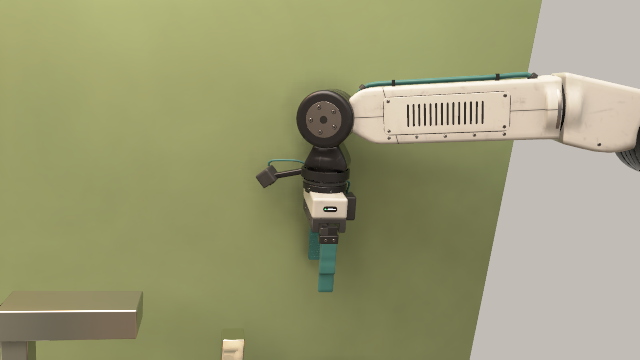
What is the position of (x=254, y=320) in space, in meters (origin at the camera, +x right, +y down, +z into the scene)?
(-0.108, 0.232, 0.771)

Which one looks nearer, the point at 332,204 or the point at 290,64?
the point at 332,204

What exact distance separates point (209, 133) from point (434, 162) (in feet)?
1.201

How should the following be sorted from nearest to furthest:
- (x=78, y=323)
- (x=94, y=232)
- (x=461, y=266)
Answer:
(x=78, y=323) → (x=94, y=232) → (x=461, y=266)

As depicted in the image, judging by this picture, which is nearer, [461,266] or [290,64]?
[290,64]

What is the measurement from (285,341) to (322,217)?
28.8 cm

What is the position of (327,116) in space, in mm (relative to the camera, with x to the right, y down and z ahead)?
(10, -83, 609)

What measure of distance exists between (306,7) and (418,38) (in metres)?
0.180

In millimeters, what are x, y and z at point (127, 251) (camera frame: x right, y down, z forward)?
(-289, 107, 699)

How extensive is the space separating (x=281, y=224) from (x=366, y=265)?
0.167m

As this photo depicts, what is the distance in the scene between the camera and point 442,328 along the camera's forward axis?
33.75 inches

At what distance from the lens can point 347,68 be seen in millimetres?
706

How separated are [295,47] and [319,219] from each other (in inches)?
10.08

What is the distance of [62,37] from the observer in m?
0.614

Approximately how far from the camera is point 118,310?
46.0 centimetres

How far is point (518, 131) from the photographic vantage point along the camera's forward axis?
0.577 m

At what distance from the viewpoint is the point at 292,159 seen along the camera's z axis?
2.186 ft

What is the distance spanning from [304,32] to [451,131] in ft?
0.851

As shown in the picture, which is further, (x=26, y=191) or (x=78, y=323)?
(x=26, y=191)

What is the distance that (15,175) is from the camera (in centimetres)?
64.1

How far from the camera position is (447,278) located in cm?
83.4

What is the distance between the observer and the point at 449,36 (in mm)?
729

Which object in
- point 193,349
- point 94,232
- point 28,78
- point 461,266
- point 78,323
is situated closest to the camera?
point 78,323
